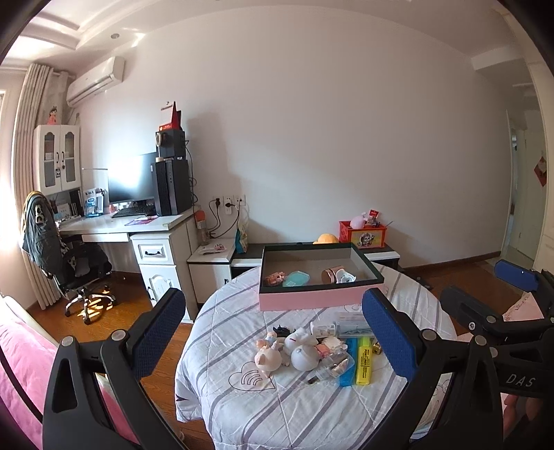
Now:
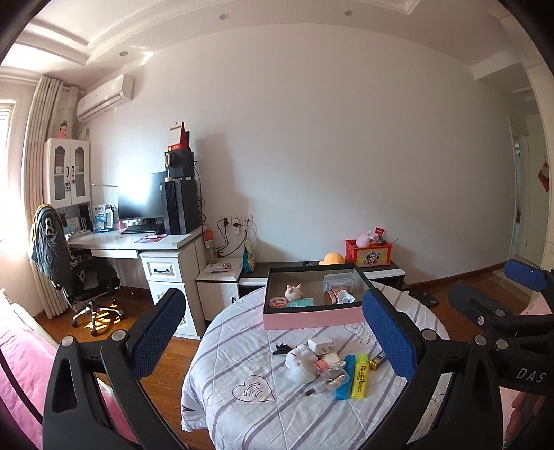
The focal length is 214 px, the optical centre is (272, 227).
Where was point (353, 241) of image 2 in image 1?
[347, 223]
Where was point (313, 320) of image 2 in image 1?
[311, 300]
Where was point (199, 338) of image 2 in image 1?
[192, 322]
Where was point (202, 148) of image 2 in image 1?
[194, 128]
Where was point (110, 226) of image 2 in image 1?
[100, 210]
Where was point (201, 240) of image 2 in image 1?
[192, 221]
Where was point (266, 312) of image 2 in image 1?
[261, 291]
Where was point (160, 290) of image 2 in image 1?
[151, 273]
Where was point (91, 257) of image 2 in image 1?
[82, 243]
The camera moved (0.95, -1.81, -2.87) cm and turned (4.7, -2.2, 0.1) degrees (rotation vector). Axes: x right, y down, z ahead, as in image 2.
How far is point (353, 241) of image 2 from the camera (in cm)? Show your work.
In image 1: (347, 223)
Lens distortion: small
Corrected for the turn = (347, 223) rotated by (-4.7, 2.2, -0.1) degrees = (357, 241)
Parallax in x = 357 - 353 = 4 px, too small to triangulate
Depth: about 161.8 cm
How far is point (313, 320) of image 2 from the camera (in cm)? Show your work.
In image 1: (311, 300)
Lens distortion: too large to triangulate
Depth: about 44.4 cm
